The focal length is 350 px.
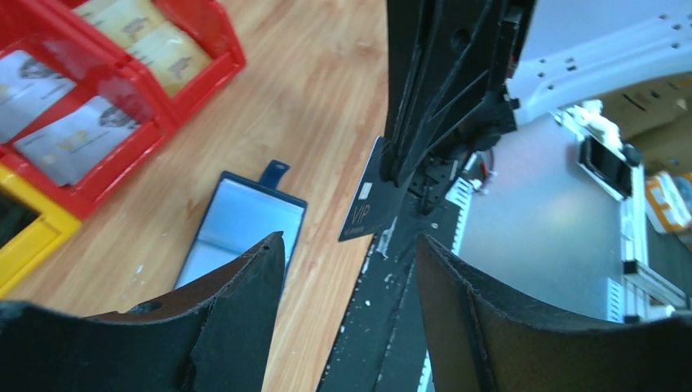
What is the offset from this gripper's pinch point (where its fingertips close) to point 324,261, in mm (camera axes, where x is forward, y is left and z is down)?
(265, 31, 56)

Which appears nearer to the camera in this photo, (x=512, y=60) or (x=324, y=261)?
(x=512, y=60)

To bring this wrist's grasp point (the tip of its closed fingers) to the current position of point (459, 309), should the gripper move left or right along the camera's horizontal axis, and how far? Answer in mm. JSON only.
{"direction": "right", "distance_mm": 28}

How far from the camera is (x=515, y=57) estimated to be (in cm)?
19.3

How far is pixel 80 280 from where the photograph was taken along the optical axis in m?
0.307

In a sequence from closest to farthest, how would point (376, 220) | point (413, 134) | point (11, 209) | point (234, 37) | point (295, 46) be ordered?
point (413, 134) → point (376, 220) → point (11, 209) → point (234, 37) → point (295, 46)

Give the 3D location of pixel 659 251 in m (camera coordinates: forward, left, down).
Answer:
(2.419, -2.136, 0.360)

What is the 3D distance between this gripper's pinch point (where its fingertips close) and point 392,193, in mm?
72

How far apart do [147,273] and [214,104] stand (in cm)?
20.0

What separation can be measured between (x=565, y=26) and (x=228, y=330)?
476mm

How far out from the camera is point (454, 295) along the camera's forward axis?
9.2cm

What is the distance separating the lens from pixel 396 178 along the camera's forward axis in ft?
0.627

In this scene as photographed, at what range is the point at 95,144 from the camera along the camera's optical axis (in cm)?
33.7

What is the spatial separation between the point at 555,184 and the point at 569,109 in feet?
0.747

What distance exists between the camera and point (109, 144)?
34.3 cm

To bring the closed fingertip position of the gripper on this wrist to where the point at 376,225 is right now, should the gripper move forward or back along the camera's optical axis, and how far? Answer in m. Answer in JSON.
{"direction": "forward", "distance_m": 0.061}

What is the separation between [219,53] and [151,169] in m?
0.156

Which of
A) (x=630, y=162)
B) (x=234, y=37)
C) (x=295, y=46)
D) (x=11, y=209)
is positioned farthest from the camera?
(x=630, y=162)

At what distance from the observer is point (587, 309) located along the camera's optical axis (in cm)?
59.5

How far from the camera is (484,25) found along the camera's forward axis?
16.5 centimetres

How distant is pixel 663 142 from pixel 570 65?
2863 mm

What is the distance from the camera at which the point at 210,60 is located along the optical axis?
1.366ft

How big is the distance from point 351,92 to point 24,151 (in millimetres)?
370

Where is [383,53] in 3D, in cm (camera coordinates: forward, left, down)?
(56.6, -4.9, -23.4)

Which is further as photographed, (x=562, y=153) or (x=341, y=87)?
(x=562, y=153)

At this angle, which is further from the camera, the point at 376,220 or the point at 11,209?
the point at 11,209

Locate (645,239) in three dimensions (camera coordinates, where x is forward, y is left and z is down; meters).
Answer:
(0.745, -0.626, 0.087)
